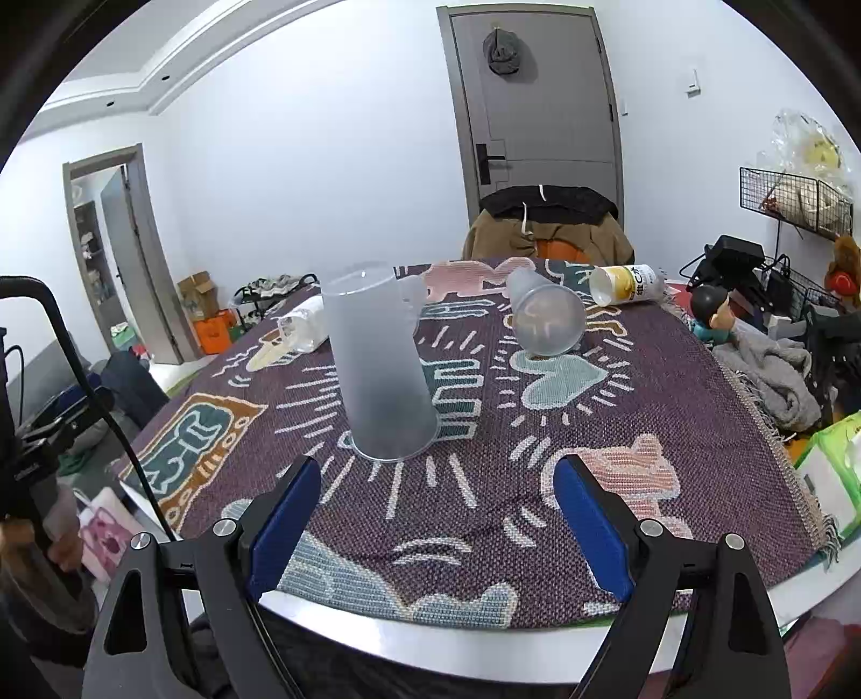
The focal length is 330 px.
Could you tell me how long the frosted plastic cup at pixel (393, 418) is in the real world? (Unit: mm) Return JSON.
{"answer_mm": 163}
